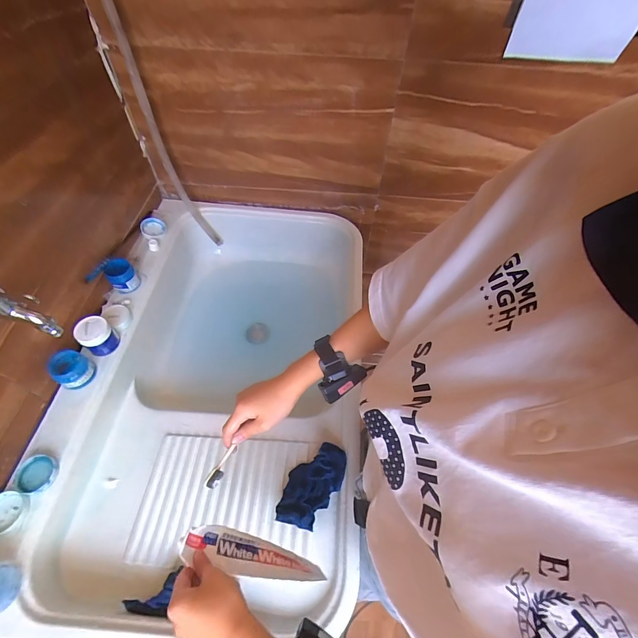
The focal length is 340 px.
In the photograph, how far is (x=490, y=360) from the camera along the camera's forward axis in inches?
8.36

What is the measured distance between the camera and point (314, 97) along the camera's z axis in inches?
30.44

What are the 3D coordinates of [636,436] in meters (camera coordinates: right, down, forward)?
(0.127, 0.047, 0.134)

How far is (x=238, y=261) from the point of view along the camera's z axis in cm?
104.1

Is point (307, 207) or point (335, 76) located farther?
point (307, 207)

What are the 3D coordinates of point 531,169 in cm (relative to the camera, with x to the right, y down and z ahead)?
(13.9, -9.8, 21.9)

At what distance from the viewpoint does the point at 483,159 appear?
0.844m

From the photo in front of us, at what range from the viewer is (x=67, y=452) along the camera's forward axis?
0.569 metres

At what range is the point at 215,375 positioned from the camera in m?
0.957

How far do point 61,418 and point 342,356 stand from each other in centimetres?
51.9

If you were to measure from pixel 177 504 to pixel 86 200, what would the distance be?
0.608 meters

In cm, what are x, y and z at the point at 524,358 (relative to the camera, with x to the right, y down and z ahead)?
(11.8, 2.3, 19.3)

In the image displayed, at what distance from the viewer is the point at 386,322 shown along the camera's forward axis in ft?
1.333

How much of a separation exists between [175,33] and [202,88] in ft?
0.358

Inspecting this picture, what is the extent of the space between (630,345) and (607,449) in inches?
1.82

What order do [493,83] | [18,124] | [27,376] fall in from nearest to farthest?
1. [18,124]
2. [27,376]
3. [493,83]

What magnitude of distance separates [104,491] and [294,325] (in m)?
0.625

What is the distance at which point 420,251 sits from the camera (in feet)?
1.193

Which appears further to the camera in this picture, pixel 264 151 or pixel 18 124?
pixel 264 151

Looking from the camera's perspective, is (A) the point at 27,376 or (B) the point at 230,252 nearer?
(A) the point at 27,376

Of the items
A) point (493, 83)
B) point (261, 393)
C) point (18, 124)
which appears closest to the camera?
point (261, 393)

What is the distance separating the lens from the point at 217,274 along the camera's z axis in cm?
96.9

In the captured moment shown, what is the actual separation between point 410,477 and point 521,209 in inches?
8.30
